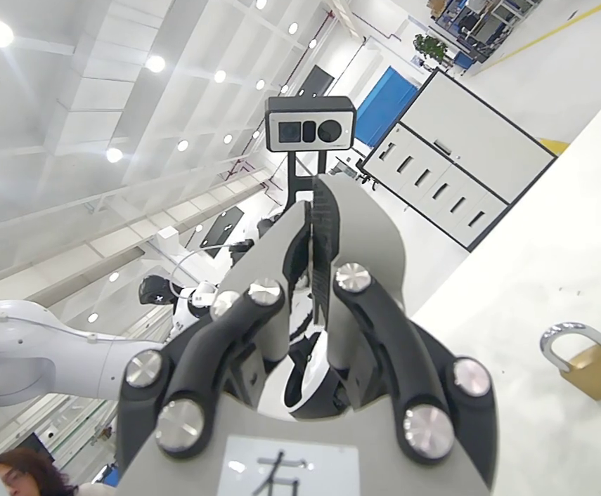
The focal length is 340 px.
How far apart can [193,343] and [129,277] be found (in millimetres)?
5880

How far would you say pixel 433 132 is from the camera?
1778mm

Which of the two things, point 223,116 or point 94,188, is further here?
point 223,116

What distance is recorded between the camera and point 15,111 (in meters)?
2.966

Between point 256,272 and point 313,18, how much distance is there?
6986 millimetres

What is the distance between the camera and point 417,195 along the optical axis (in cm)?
193.5

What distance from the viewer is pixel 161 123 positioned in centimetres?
457.9

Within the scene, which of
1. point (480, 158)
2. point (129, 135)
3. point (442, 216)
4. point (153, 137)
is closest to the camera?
point (480, 158)

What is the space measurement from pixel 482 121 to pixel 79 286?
5.063 meters

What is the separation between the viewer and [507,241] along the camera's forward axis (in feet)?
1.508

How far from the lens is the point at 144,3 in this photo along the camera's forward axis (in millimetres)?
3040

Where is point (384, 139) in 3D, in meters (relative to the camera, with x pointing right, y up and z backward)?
(0.486, 0.607, -1.844)

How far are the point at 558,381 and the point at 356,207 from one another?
0.275 m

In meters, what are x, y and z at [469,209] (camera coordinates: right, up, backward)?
(0.950, 0.211, -1.865)

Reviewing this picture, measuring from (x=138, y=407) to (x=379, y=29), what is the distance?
22.236ft

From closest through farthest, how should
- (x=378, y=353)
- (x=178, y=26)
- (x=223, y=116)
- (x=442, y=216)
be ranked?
(x=378, y=353), (x=442, y=216), (x=178, y=26), (x=223, y=116)

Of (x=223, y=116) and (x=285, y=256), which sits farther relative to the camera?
(x=223, y=116)

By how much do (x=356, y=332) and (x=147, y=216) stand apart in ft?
20.535

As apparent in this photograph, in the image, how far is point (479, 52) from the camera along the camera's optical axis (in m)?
4.908

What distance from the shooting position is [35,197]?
374.8cm

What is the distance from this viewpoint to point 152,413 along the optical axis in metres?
0.067

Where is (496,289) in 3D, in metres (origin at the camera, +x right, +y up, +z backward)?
(0.242, -0.050, -0.423)

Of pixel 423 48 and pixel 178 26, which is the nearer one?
pixel 178 26
